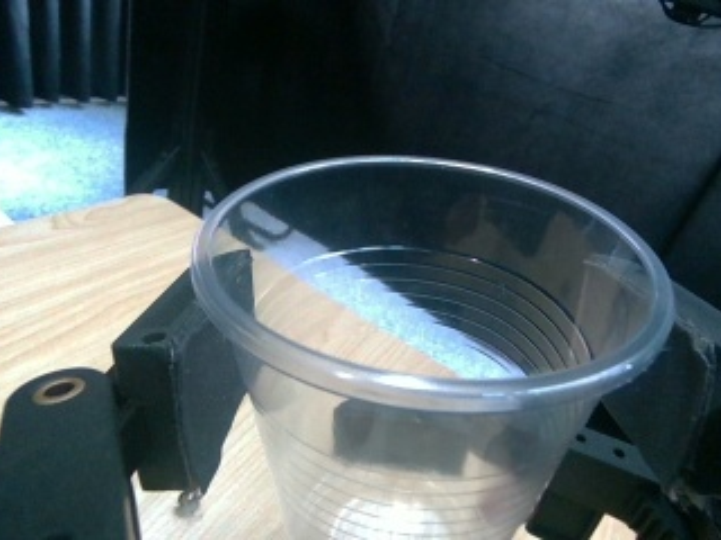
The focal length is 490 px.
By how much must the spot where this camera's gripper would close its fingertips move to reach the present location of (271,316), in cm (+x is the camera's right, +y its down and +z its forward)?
(-3.2, 0.3, -0.6)

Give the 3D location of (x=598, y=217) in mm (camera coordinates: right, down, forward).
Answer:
(46, -10, 93)

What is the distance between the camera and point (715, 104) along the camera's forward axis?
0.828 meters

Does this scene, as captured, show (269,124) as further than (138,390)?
Yes

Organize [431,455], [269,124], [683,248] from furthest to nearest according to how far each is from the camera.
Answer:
[269,124], [683,248], [431,455]

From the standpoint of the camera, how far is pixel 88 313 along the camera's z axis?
34.2 cm

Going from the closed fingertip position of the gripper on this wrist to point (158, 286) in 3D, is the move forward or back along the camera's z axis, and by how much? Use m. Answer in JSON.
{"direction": "forward", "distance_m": 0.273}

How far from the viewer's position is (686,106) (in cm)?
85.5

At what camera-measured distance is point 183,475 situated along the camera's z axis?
0.247 feet

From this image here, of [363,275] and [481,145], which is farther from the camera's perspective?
[481,145]

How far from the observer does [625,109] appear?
91.3 centimetres

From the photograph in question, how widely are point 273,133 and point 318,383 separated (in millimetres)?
1413

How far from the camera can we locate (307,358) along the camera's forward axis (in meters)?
0.061

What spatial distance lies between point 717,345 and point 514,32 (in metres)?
1.077

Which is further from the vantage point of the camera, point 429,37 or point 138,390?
point 429,37

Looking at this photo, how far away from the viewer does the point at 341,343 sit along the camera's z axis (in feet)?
0.461

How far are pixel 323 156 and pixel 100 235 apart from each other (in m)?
0.950

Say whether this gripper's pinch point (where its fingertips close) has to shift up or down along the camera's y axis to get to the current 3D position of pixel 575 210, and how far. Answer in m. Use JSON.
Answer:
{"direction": "up", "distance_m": 0.020}

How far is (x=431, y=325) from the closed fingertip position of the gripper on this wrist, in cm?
3.7

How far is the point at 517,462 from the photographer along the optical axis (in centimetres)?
6.9

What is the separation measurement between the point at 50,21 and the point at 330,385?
2375mm

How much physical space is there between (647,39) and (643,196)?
0.284 metres

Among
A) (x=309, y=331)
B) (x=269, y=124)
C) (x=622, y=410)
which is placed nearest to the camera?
(x=622, y=410)

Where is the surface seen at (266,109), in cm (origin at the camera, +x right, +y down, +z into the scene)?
(-26.2, -45.3, 138.1)

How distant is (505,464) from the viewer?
0.069 metres

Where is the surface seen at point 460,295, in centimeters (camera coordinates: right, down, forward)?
(2.9, 0.7, 14.1)

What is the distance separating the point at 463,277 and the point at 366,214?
0.033m
